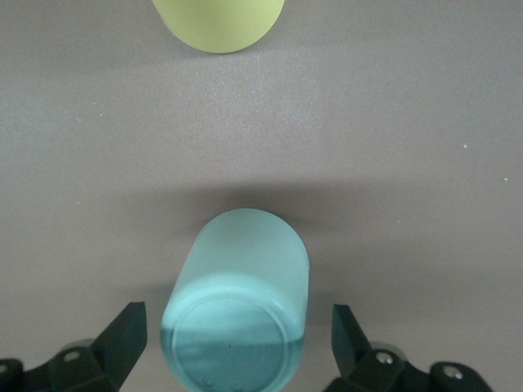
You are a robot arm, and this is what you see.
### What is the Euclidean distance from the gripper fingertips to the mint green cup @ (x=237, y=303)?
It measures 0.055 m.

